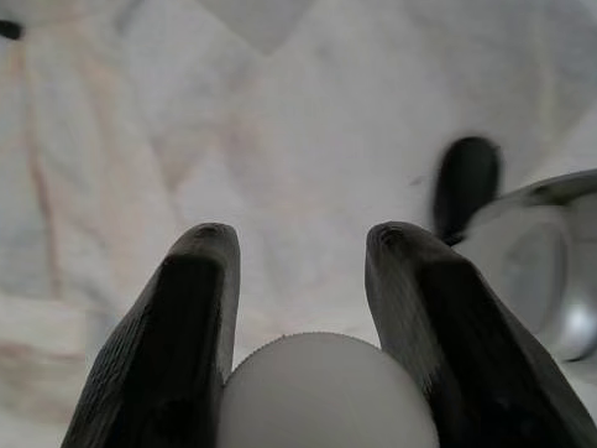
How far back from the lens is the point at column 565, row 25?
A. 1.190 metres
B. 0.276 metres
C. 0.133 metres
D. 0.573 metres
D. 0.573 metres
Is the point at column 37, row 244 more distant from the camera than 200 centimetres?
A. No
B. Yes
A. No
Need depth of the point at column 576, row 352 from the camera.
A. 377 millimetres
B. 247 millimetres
B. 247 millimetres
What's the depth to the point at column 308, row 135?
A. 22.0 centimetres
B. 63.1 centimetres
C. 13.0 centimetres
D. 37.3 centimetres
B. 63.1 centimetres
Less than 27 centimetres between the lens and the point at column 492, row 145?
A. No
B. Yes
A. No
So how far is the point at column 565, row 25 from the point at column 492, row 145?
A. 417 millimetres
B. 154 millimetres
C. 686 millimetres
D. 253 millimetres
B. 154 millimetres
